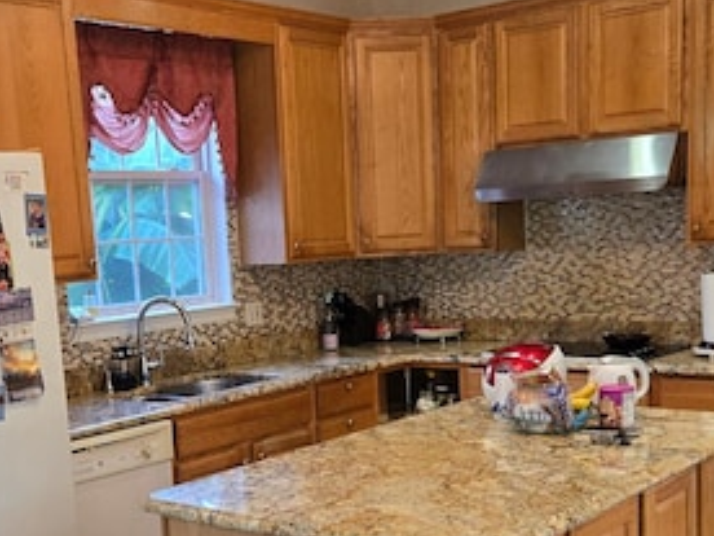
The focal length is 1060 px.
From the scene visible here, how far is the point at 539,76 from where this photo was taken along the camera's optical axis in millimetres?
4796

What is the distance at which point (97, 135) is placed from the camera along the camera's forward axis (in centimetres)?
426

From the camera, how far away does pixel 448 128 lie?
16.7ft

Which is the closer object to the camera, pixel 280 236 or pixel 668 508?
pixel 668 508

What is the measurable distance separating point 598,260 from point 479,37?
115 centimetres

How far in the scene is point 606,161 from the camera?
4.50 meters

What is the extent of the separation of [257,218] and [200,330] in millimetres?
571

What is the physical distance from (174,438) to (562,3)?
2.48m

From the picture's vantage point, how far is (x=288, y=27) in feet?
15.8

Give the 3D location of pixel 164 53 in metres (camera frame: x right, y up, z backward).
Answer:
(-0.80, 0.87, -4.51)

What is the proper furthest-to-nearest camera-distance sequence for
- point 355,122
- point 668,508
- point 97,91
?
point 355,122, point 97,91, point 668,508

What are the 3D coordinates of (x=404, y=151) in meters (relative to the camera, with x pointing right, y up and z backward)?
(0.22, 0.54, -5.09)

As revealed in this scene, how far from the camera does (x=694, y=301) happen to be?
15.4 feet

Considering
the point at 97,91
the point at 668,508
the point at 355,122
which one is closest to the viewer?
the point at 668,508

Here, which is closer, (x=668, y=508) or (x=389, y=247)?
(x=668, y=508)

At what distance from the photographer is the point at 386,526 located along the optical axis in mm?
2084

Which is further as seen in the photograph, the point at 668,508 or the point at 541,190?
the point at 541,190

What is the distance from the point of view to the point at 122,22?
13.6 feet

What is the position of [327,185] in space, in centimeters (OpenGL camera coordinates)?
(-14, 37, -496)

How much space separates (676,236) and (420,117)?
129 cm

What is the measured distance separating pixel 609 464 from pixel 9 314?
1.67 meters

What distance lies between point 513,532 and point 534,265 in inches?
128

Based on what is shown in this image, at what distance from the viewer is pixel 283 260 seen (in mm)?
4777
